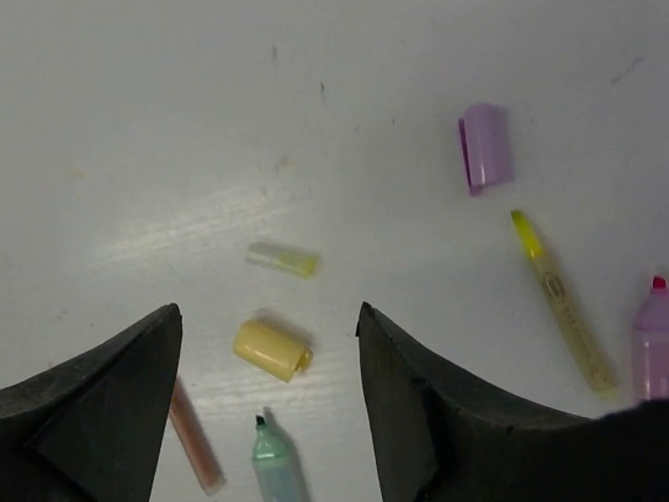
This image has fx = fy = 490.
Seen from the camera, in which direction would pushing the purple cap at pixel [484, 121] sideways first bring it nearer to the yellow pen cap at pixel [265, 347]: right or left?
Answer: left
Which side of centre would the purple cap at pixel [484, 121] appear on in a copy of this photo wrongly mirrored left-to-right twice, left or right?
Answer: right
